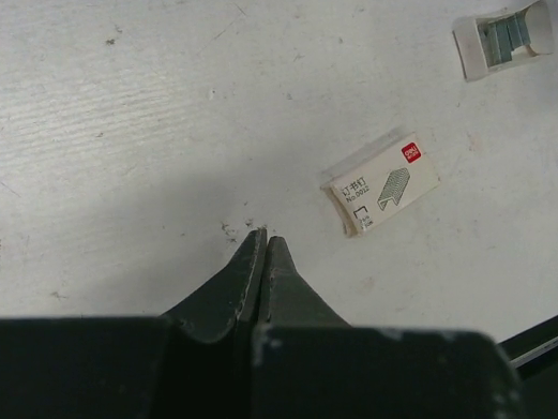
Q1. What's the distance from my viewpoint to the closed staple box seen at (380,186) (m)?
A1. 0.203 m

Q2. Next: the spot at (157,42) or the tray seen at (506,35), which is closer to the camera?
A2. the spot at (157,42)

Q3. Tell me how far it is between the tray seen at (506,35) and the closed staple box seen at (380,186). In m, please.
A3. 0.123 m

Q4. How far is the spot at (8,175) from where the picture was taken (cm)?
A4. 17.3 cm

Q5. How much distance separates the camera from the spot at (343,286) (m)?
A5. 0.223 m

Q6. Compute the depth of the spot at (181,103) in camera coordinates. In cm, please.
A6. 19.0 cm

